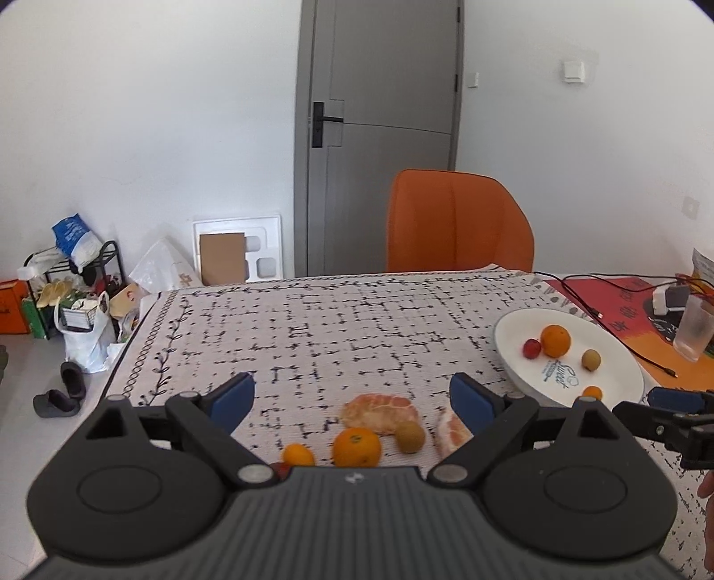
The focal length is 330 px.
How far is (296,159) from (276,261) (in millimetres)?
532

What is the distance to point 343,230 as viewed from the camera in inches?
67.71

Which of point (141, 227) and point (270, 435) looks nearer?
point (270, 435)

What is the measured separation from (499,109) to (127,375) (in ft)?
5.264

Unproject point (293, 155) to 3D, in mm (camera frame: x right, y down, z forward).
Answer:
(-295, -698, 1494)

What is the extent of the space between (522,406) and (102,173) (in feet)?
6.300

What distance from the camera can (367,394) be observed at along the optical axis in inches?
11.22

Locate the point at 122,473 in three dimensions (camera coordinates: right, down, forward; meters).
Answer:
(-0.048, 0.036, 0.050)

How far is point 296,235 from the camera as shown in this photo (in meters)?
1.675

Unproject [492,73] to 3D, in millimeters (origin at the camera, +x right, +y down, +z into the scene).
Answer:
(646, -1058, 1205)

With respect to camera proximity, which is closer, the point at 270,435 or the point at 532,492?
the point at 532,492

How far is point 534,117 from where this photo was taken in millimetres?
1032

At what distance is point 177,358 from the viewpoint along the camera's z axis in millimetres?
333

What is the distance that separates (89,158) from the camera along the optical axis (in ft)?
3.952

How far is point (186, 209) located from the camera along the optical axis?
58.36 inches

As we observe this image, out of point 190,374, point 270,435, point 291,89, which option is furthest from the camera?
point 291,89

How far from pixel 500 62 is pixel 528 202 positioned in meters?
0.694

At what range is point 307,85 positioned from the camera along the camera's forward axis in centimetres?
134.4

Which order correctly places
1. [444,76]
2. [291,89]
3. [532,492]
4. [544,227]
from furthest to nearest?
[444,76] → [291,89] → [544,227] → [532,492]

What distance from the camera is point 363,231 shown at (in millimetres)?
1743

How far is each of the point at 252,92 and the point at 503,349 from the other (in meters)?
1.558

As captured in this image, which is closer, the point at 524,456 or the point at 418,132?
the point at 524,456

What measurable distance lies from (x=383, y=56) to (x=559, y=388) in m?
1.671
